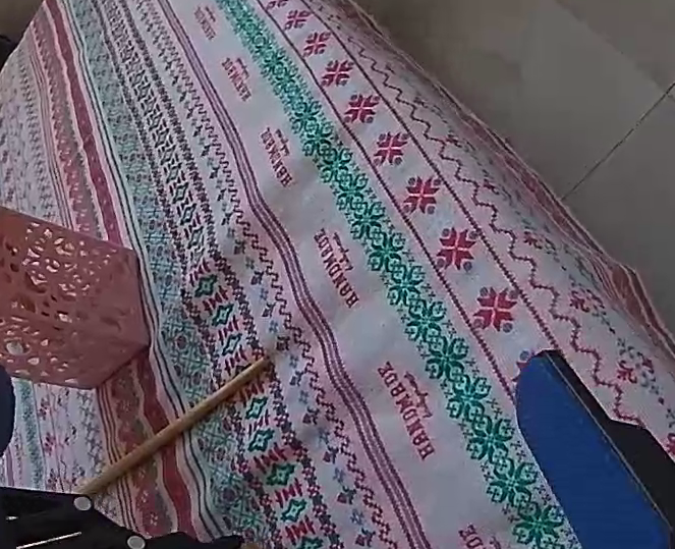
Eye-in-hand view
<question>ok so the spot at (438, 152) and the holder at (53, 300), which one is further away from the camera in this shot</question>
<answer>Probably the holder at (53, 300).</answer>
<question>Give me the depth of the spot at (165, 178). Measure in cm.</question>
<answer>36.7 cm from the camera.</answer>
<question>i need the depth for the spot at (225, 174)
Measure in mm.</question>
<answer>I'd estimate 328 mm.</answer>
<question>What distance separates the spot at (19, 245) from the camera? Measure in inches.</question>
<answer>Somewhere near 11.8 in.</answer>
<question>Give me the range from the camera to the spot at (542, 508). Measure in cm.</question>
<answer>Depth: 18.8 cm.</answer>
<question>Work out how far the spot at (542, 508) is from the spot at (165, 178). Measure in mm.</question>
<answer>Roughly 282 mm in a straight line.</answer>
